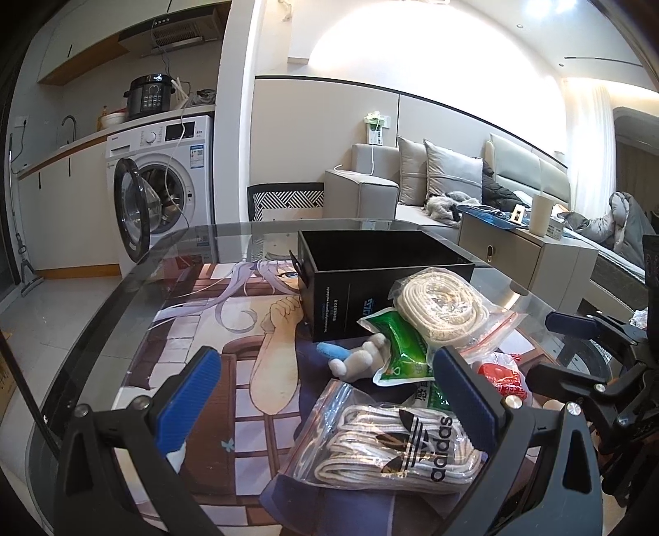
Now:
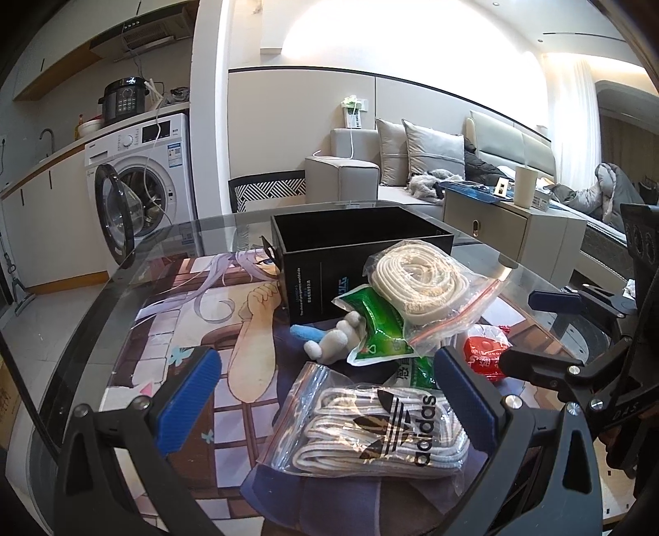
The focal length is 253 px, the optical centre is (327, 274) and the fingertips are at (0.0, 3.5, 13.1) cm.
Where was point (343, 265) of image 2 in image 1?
[369, 287]
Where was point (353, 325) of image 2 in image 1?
[378, 347]
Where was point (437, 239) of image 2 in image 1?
[459, 267]
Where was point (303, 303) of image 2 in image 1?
[328, 321]
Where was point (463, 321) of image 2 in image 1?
[482, 350]
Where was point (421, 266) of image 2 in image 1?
[446, 295]
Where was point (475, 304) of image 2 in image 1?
[494, 334]
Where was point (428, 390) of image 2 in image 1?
[444, 411]
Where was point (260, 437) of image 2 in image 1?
[281, 448]
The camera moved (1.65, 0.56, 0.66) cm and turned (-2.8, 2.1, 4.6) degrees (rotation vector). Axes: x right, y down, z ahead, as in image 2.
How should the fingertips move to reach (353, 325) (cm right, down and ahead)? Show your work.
In image 1: (378, 347)
Lens distortion: too large to triangulate
Depth by eye ≈ 17.7 cm
Right of the camera = (x - centre x) · depth / focal length = (353 - 327) · 17.7 / 253 = 1.8 cm
Down from the camera = (y - centre y) · depth / focal length = (325 - 274) · 17.7 / 253 = 3.6 cm
Offset = (right, down, depth) - fingertips = (1.8, 3.6, 17.7) - (0.0, 3.5, 13.1) = (1.8, 0.1, 4.6) cm
Between the fingers? no
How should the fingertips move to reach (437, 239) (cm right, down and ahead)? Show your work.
In image 1: (459, 267)
Lens distortion: too large to triangulate
Depth by eye ≈ 23.6 cm
Right of the camera ≈ 11.0 cm
Down from the camera ≈ -3.5 cm
Offset = (right, down, depth) - fingertips = (11.0, -3.5, 23.6) - (0.0, 3.5, 13.1) = (11.0, -7.0, 10.5) cm
Between the fingers? no
